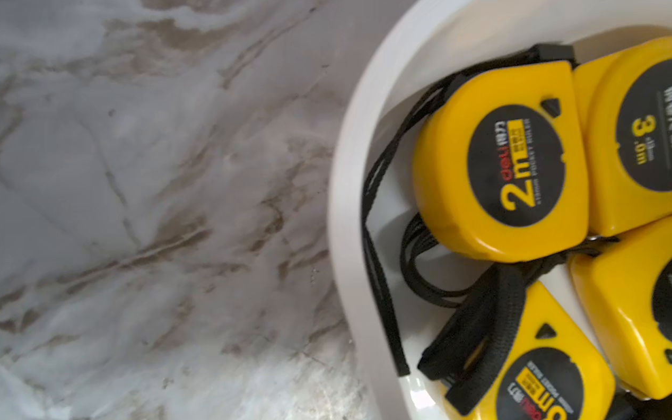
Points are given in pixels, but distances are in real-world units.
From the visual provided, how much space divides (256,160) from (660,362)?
0.158 m

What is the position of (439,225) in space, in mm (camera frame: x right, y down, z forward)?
(34, 5, 117)

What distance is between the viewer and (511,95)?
0.377 feet

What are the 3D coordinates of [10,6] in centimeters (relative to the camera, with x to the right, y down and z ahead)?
(-9.9, -5.8, 11.6)

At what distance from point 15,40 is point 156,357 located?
0.342 ft

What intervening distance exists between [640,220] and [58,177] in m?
0.196

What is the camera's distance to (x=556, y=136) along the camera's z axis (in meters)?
0.117

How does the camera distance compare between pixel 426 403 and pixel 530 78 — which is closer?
pixel 530 78

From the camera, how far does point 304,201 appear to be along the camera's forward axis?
0.130 meters

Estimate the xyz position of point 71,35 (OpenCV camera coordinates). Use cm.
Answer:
(-8.3, -5.1, 11.9)

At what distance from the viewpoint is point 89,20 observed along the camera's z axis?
12.0 cm

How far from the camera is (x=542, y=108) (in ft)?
0.382

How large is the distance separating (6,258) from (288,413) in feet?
0.351

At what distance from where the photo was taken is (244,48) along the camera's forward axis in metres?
0.127

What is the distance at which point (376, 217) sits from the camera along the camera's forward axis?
0.441 ft

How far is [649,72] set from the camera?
0.397 ft

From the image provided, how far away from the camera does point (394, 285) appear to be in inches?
5.34

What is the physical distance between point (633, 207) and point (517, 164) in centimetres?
4.7

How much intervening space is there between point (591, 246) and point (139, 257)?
0.162 m

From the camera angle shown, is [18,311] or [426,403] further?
[426,403]
